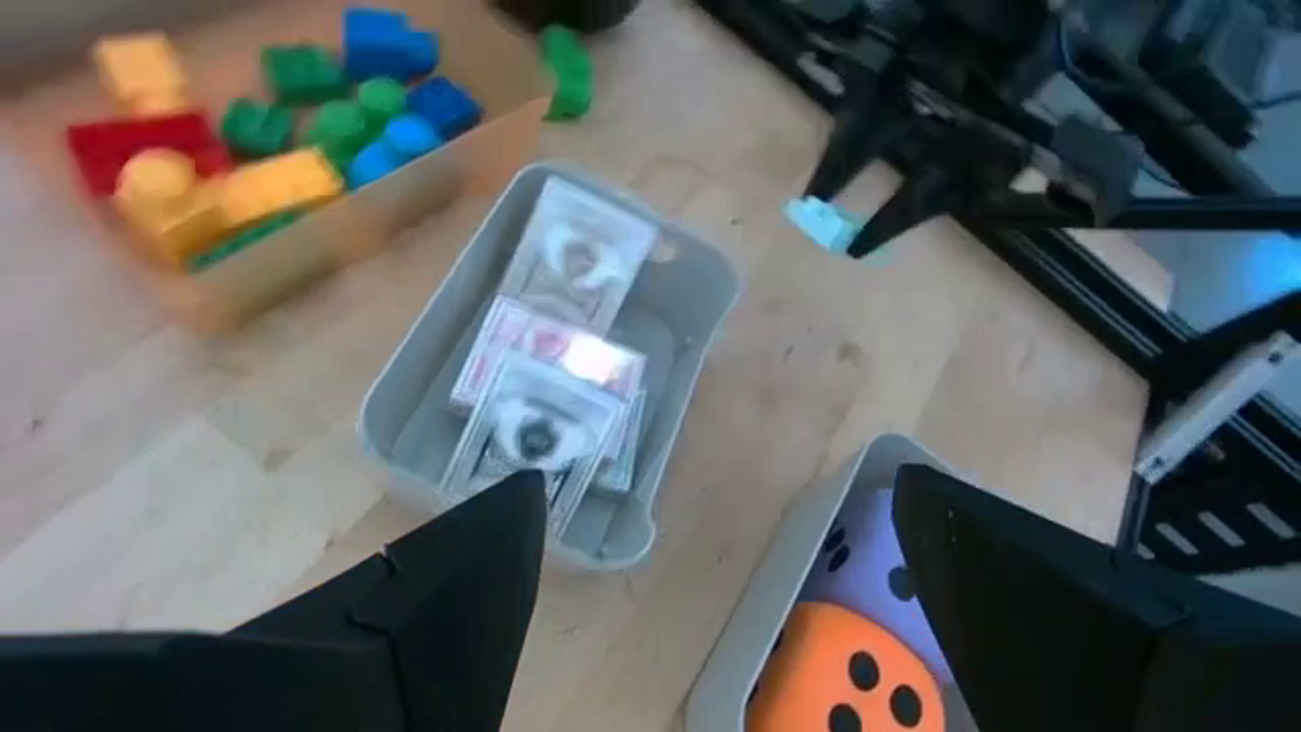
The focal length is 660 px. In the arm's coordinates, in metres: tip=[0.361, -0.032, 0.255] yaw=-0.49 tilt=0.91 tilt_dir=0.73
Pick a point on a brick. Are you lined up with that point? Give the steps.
Brick: pixel (820, 224)
Going straight down, the gripper lands at: (464, 643)
Gap right in the image ≈ 0.121 m
Gap up in the image ≈ 0.180 m
Image right, in the arm's axes = (cos(yaw), sin(yaw)) = (cos(-0.49), sin(-0.49)) = (0.882, -0.471)
Image up, in the arm's axes = (-sin(yaw), cos(yaw)) = (0.471, 0.882)
Move = gap right × image right + gap up × image up = 0.121 × (0.882, -0.471) + 0.180 × (0.471, 0.882) = (0.192, 0.102) m
New position = tip + move = (0.361, -0.032) + (0.192, 0.102) = (0.553, 0.070) m
Distance to move = √(0.192² + 0.102²) = 0.217 m
Lined up (within 0.02 m)? 0.217 ≥ 0.02, so no
